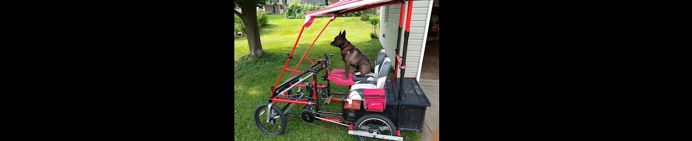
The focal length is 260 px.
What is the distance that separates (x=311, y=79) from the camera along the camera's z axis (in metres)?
6.11

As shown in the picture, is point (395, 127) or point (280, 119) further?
point (280, 119)

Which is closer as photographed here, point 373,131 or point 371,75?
point 373,131

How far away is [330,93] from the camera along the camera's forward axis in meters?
4.17

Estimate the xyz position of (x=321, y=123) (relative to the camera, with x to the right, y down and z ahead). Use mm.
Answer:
(-371, 798, 3868)

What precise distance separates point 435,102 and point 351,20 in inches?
733

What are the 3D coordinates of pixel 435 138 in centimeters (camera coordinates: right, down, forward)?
(122, 93, 360)

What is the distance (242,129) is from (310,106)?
1133mm

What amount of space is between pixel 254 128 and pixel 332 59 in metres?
5.15

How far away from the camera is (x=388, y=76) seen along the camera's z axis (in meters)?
6.60

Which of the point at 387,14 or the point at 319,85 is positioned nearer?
the point at 319,85

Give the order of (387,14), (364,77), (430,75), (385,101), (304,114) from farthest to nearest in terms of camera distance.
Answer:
1. (387,14)
2. (430,75)
3. (364,77)
4. (304,114)
5. (385,101)

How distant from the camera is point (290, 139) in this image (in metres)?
3.48

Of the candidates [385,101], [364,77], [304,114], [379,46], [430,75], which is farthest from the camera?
[379,46]

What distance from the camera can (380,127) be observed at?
3207mm

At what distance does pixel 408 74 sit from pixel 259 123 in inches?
140

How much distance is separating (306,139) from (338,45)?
66.8 inches

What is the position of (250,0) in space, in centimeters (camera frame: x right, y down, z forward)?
(-263, -193, 710)

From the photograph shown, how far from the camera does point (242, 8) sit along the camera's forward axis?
8.11 m

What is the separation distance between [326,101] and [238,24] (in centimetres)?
1399

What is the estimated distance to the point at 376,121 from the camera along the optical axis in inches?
131

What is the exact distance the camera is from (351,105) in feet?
10.4

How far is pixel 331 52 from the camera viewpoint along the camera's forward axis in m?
10.3
